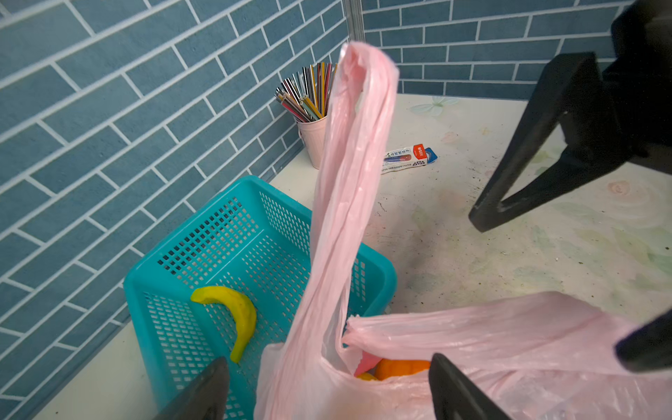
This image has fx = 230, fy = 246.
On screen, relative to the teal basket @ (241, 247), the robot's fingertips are lower.
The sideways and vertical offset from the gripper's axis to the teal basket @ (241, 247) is 0.170 m to the left and 0.158 m down.
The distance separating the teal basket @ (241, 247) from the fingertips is 0.424 m.
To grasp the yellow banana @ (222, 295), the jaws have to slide left.
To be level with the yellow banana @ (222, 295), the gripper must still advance 0.243 m.
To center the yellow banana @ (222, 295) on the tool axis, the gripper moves 0.169 m to the left and 0.177 m down.
